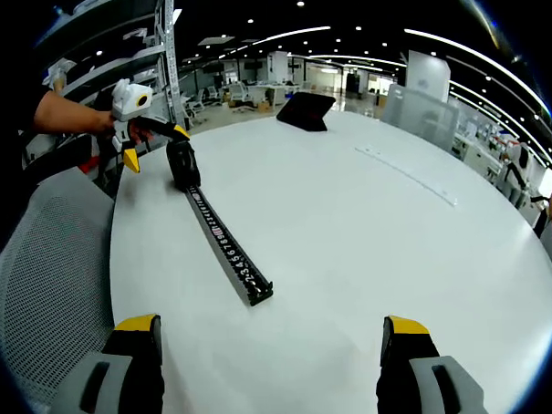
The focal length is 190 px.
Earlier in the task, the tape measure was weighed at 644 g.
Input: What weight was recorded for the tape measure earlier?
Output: 644 g
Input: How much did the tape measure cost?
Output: I can't tell from the photo what the tape measure cost.
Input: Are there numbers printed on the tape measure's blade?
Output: Yes, there are.
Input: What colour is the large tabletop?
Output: The large tabletop is white.
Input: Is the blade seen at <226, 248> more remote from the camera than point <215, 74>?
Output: No.
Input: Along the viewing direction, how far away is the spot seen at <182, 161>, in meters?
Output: 0.30 m.
